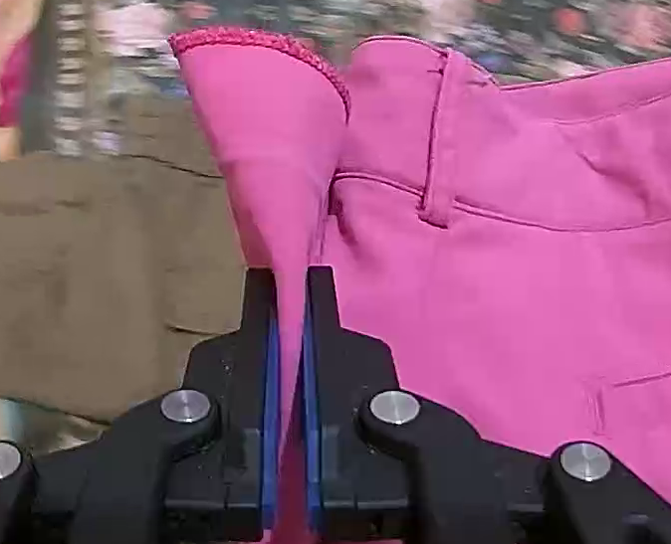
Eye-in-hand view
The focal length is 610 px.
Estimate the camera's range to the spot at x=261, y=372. 9.0 cm
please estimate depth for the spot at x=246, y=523 7.1 cm
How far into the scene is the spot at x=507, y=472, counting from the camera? 7.5 cm
